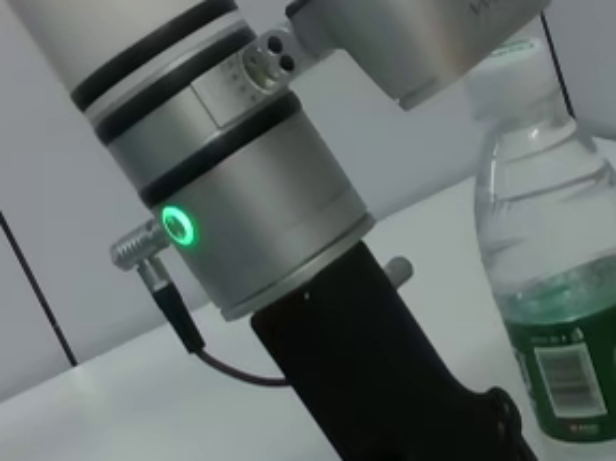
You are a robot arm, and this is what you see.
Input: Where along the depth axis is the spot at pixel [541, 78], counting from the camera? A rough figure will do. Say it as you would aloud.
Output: Four hundred sixty-one millimetres.
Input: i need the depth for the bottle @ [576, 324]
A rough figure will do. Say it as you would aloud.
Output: Four hundred seventy-five millimetres.
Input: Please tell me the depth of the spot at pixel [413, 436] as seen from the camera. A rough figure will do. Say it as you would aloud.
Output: Three hundred eighty-one millimetres.
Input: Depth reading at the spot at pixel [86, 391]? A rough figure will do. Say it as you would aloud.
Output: Eight hundred twenty-two millimetres.
